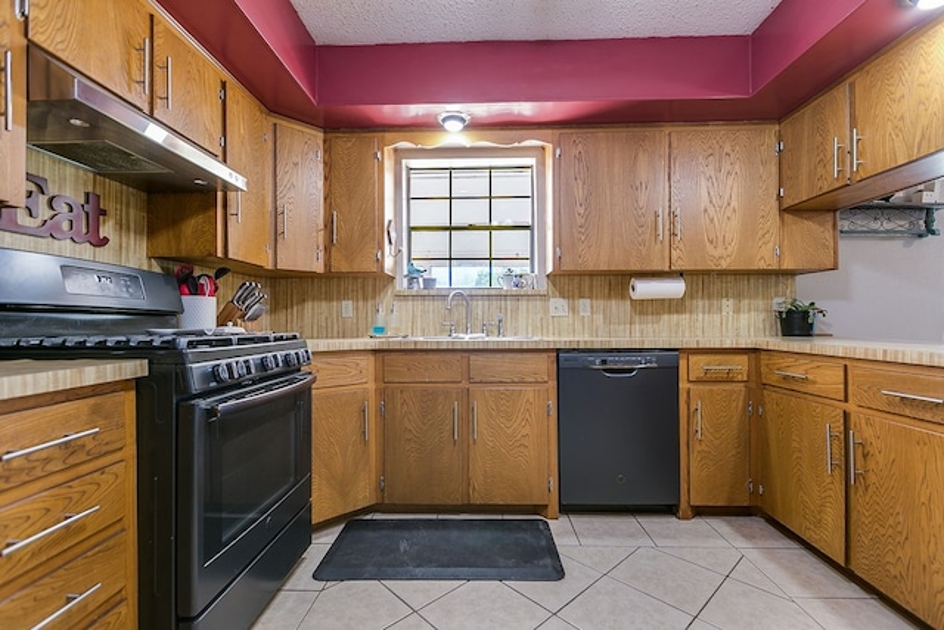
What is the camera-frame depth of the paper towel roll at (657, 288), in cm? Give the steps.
Edge pixels: (628, 288), (686, 288)
Actual span across the line of sight: about 33.1 cm
Span in pixels = 686 - 628 = 58 px
Focal length: about 450 px
Depth = focal length * actual span / span in pixels = 450 * 33.1 / 58 = 256.8 cm
